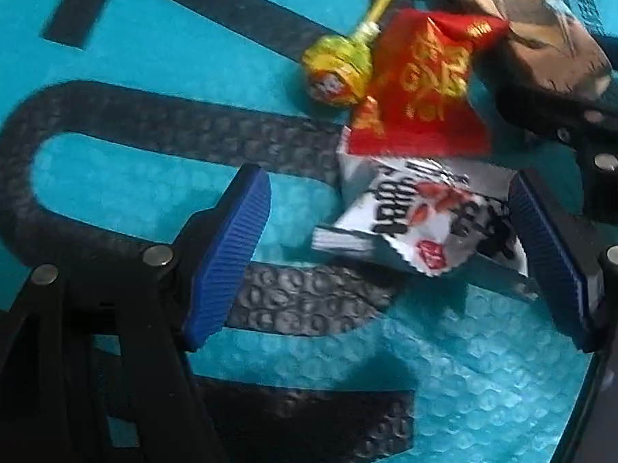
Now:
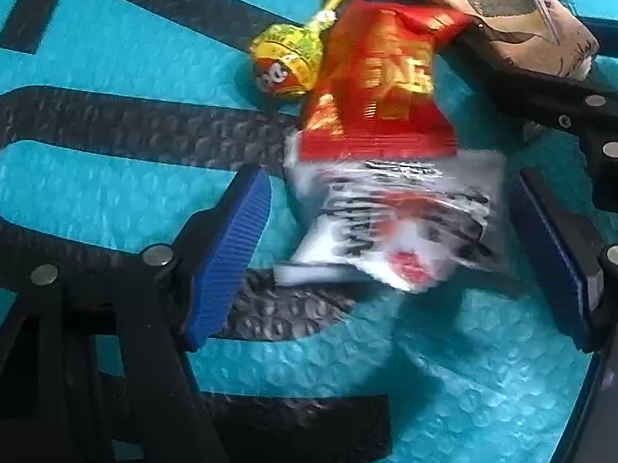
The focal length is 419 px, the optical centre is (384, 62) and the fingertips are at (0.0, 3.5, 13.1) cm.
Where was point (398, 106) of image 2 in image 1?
[434, 108]
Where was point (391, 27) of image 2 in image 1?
[429, 35]
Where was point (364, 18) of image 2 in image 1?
[405, 27]
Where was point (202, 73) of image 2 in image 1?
[254, 78]
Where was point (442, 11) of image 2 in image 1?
[480, 19]
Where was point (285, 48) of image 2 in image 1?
[340, 60]
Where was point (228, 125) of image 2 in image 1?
[277, 130]
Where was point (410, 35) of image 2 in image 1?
[447, 42]
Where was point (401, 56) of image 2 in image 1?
[437, 62]
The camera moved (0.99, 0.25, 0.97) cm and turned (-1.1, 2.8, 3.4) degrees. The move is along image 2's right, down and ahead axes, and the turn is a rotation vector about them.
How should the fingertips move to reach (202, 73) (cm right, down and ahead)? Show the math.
Same point in image 1: (254, 78)
Lens distortion: too large to triangulate
Estimated depth ~ 15.1 cm
Right of the camera ~ -7.0 cm
Down from the camera ~ 0.4 cm
From the fingertips = (right, down, depth) - fingertips = (-7.0, 0.4, 15.1) - (0.0, 3.5, 13.1) = (-7.0, -3.1, 2.0) cm
Between the fingers? no
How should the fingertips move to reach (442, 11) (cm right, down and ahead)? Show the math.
Same point in image 1: (480, 19)
Lens distortion: too large to triangulate
Estimated depth ~ 16.2 cm
Right of the camera = (x - centre x) * depth / focal length = (442 - 384) * 16.2 / 419 = 2.2 cm
Down from the camera = (y - centre y) * depth / focal length = (11 - 62) * 16.2 / 419 = -2.0 cm
From the fingertips = (right, down, depth) - fingertips = (2.2, -2.0, 16.2) - (0.0, 3.5, 13.1) = (2.2, -5.5, 3.1) cm
Between the fingers? no
